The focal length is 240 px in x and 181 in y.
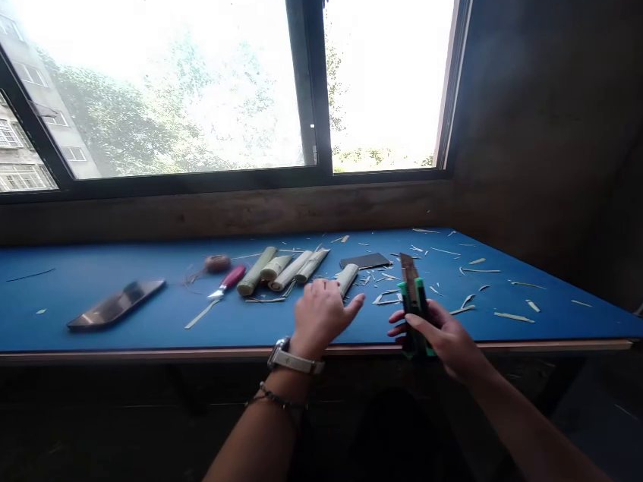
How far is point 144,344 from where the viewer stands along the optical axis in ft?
1.189

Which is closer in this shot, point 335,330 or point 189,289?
point 335,330

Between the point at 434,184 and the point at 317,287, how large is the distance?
711 mm

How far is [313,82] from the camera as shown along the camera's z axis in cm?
69.1

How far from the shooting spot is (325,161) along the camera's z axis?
826 millimetres

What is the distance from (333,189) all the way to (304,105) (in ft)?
1.158

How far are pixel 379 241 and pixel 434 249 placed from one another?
164mm

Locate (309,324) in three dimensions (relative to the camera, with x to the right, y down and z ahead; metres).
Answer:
(-0.014, 0.135, 0.290)

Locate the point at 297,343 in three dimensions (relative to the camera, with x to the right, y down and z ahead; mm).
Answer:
(-28, 156, 273)

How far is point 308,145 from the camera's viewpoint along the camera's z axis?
2.704 feet

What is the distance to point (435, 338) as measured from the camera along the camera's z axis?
26.0cm

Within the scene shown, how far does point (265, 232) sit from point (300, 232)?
0.144 meters

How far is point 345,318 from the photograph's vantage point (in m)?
0.304

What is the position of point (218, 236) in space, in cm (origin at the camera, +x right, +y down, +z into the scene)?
(-41.1, -2.5, 94.8)

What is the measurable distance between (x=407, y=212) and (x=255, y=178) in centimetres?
58.2

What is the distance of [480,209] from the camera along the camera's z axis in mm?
850

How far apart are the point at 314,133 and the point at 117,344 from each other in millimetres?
858

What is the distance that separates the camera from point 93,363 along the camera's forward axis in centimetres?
37.4

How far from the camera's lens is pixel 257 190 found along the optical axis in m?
0.872
